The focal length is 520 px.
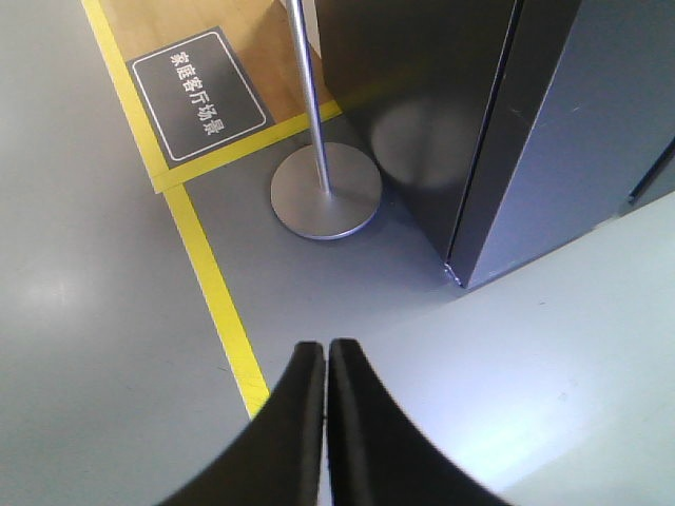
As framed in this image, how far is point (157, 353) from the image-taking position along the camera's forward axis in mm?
1127

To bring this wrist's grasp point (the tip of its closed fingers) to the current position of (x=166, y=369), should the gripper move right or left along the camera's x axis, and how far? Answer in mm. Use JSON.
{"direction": "left", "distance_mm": 336}

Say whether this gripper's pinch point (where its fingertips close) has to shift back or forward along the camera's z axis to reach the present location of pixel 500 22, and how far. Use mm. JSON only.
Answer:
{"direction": "forward", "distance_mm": 457}

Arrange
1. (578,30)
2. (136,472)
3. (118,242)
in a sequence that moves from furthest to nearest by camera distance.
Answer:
1. (118,242)
2. (136,472)
3. (578,30)

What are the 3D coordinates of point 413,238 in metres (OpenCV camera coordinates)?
(0.205, 0.015, 1.175)

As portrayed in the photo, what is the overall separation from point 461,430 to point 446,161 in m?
0.517

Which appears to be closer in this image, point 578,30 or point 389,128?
point 578,30

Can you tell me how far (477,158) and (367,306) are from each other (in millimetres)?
456

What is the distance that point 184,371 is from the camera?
3.618 feet

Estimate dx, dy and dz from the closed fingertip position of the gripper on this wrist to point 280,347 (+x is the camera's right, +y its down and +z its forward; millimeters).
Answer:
(-94, 216, 983)

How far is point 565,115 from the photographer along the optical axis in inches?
25.20

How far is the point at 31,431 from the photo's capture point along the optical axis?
1085 mm

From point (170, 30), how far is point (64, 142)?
0.466m

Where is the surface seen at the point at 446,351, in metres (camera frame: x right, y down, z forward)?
(0.251, 0.244, 1.060)

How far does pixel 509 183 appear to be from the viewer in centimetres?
73.0

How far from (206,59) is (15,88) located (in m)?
0.578

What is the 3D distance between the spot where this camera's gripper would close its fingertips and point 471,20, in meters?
0.608

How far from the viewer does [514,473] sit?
949mm

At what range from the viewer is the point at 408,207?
118.2 cm

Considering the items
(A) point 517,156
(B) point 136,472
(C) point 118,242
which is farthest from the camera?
(C) point 118,242

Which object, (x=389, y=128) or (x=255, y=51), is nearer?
(x=389, y=128)

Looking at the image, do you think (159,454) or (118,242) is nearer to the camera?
(159,454)

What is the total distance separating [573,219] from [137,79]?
1206 mm

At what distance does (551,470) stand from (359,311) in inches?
18.07

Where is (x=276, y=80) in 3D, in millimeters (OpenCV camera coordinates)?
(-131, -423, 1442)

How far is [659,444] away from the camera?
943mm

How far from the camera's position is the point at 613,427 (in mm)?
964
